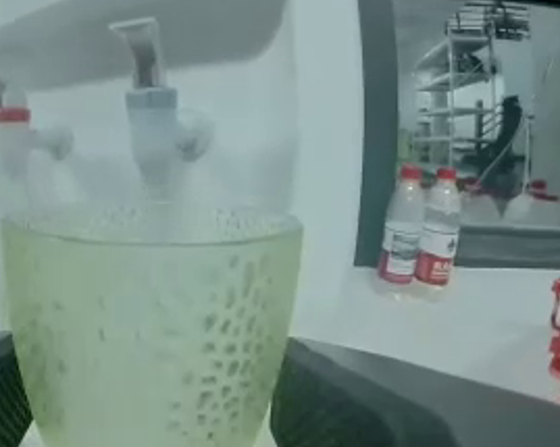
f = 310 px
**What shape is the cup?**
It is round and tapers towards the bottom.

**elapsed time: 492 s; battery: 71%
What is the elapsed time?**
The elapsed time is 492 s.

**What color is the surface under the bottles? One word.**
White

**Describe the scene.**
A pale green, see-through cup with a dimpled surface is close to the camera, between two dark gripper fingers. Behind it are taps on a pale dispenser, and to the right two clear bottles with red caps stand on a white surface. A dark-framed pane behind the bottles shows shelving.

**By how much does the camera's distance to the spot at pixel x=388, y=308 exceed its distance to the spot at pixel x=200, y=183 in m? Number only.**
0.375

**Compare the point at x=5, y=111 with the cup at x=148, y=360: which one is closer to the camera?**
cup

